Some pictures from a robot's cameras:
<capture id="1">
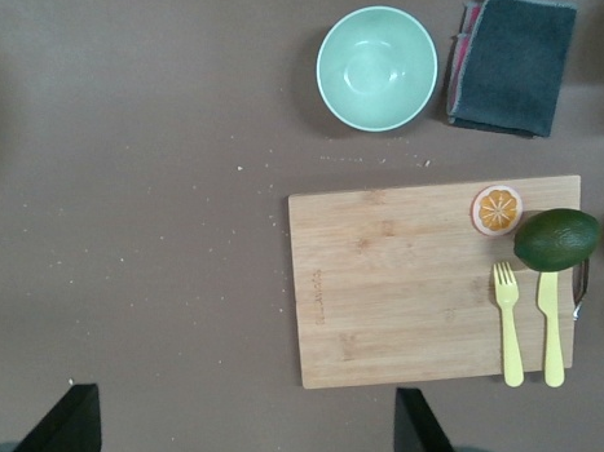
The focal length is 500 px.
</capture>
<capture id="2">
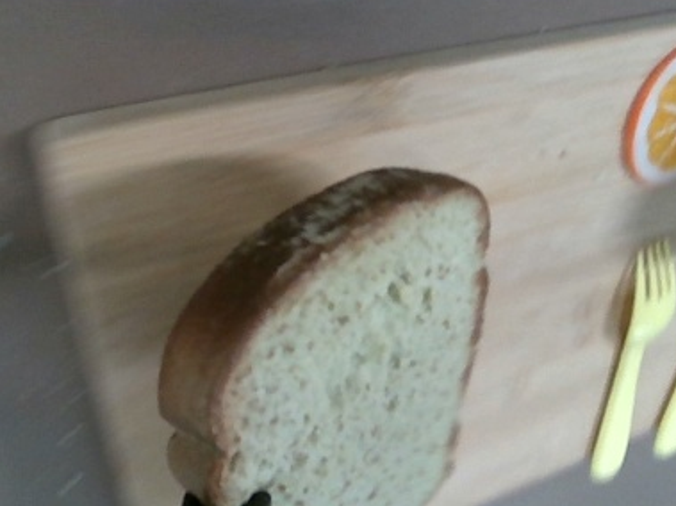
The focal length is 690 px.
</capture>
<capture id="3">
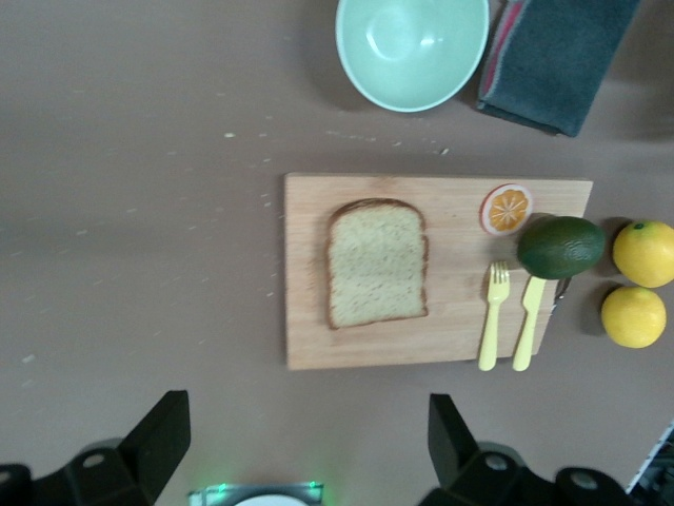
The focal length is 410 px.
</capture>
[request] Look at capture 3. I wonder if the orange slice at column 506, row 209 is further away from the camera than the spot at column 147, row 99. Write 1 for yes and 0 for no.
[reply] 1
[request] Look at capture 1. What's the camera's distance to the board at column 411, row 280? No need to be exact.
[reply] Close to 583 millimetres.
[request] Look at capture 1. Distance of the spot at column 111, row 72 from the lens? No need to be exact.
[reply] That's 535 millimetres.
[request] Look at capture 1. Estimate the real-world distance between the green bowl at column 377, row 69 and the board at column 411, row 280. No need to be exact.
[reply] Looks like 241 millimetres.
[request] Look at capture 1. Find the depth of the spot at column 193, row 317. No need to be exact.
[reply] It's 598 millimetres away.
